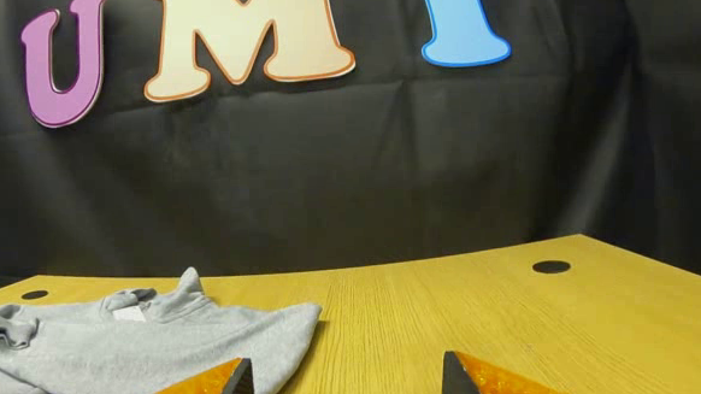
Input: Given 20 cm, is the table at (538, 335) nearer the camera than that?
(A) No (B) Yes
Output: A
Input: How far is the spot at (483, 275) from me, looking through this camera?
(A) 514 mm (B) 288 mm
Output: A
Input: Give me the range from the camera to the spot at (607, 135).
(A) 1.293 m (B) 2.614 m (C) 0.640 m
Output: C
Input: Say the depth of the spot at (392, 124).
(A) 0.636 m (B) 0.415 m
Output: A
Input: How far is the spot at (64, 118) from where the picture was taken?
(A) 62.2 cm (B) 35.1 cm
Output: A
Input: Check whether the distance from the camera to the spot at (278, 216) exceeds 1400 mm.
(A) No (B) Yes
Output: A
